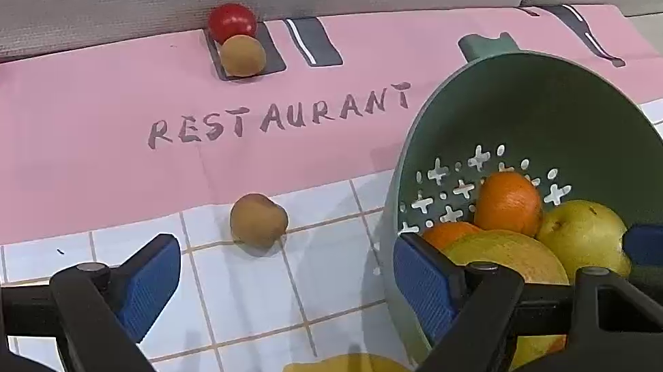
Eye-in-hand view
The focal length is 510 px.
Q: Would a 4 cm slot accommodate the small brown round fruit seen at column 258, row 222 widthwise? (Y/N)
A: Y
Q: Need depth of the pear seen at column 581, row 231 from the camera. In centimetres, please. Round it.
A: Approximately 24 cm
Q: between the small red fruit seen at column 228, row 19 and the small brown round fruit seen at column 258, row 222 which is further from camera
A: The small red fruit
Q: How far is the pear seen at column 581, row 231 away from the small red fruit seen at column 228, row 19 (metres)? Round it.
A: Approximately 0.25 m
